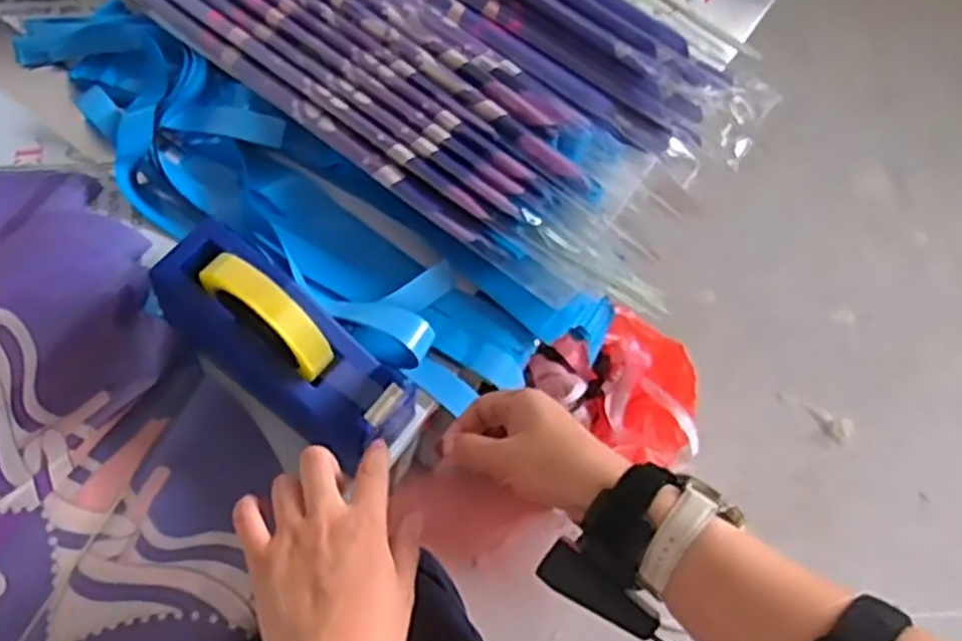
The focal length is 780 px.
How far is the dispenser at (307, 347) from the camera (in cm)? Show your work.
Edges: (170, 249), (411, 457)
True span ≈ 22.7 cm
Apparent span = √((411 − 170)² + (457 − 249)²) = 318 px
Depth = focal length × true span / apparent span = 780 × 22.7 / 318 = 55.7 cm
